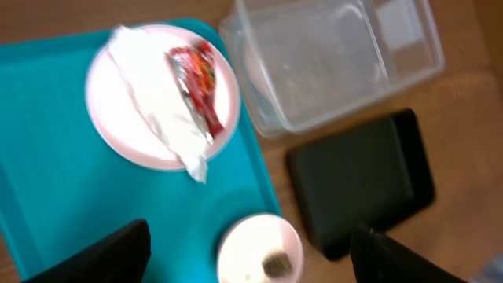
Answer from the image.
Does the red wrapper at column 192, row 59 appear to the left of the jaws?
(A) Yes
(B) No
A
Using the red wrapper at column 192, row 59 as the anchor, say whether the teal tray at column 75, row 191 is right or left of it in the image.
(A) left
(B) right
A
in the photo, which way should the gripper shift sideways to get in line with the round white plate at column 124, row 132?
(A) right
(B) left
B
To place the teal tray at column 75, row 191 at the round white plate at column 124, row 132, would a person move it down or up in the picture?
(A) down
(B) up
B
